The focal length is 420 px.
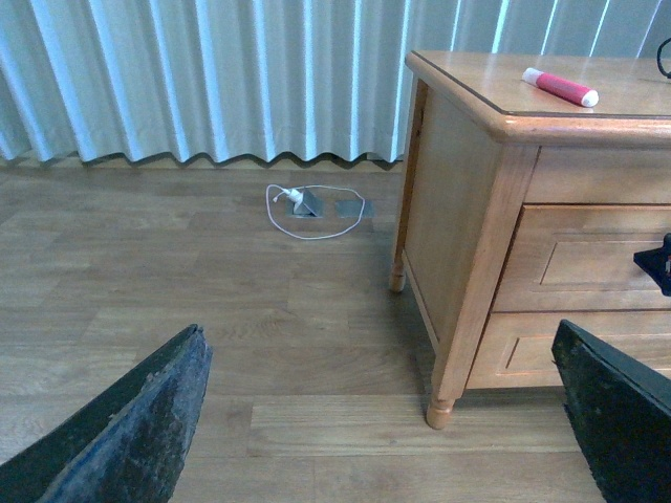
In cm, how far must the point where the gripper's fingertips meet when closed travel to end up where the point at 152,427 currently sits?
5.0

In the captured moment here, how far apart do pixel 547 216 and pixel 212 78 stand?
125.9cm

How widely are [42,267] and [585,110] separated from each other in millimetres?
1146

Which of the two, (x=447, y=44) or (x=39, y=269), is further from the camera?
(x=447, y=44)

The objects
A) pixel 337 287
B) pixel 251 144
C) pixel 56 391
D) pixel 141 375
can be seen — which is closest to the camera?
pixel 141 375

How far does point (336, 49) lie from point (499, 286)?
1.152m

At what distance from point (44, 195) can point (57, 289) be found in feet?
1.802

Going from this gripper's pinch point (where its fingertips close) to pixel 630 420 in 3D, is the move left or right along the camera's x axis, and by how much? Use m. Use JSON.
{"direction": "right", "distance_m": 0.044}

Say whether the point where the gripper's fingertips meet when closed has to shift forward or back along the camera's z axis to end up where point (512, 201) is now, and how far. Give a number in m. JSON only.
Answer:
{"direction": "forward", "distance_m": 0.323}

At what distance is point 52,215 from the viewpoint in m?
1.222

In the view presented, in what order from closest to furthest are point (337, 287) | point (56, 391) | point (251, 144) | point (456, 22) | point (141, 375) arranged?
point (141, 375) < point (56, 391) < point (337, 287) < point (456, 22) < point (251, 144)

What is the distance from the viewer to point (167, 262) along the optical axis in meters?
1.043

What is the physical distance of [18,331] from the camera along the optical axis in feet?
2.744

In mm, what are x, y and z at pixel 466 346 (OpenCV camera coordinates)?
(171, 116, 545)

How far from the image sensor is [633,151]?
1.319ft

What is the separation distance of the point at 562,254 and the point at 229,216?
98.0cm

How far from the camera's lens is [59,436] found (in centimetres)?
6.5

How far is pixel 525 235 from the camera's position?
0.450 meters

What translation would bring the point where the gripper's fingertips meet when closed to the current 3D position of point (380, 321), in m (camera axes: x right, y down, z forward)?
(0.086, 0.114, 0.791)

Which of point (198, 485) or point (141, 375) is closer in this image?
point (141, 375)

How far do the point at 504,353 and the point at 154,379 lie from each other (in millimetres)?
556

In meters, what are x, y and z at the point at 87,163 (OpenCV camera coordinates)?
(-0.925, -0.349, 1.548)

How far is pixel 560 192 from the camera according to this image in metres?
0.424

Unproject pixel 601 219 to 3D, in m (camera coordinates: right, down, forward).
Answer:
(0.287, -0.041, 0.448)

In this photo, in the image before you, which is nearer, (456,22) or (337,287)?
(337,287)

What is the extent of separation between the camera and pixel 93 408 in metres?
0.070

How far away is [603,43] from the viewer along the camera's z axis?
123.9cm
